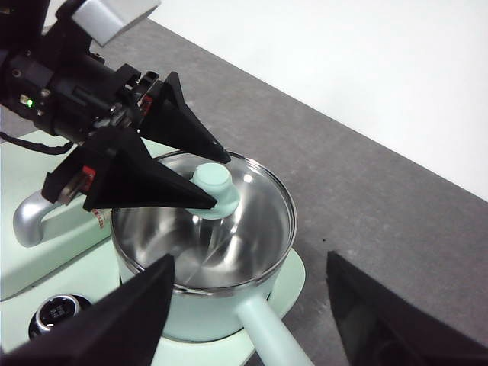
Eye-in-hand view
image from the wrist: is it up or down to get on the pot at (226,306)
Shift down, then it points at the pot at (226,306).
In the approach direction, what's the distance between the fingertips and the pot at (226,306)? No need to be exact.
Around 11 cm forward.
teleop check: sideways distance from claw to the pot at (226,306)? No need to be exact.
2 cm to the left to line up with the pot at (226,306).
